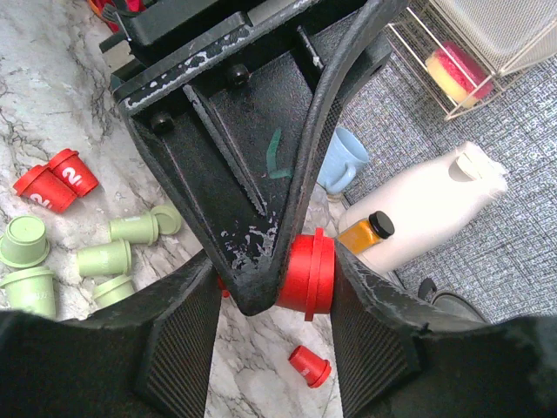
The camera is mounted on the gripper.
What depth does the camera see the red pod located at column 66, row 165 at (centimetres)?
32.7
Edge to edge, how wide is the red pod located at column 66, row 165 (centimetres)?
2.5
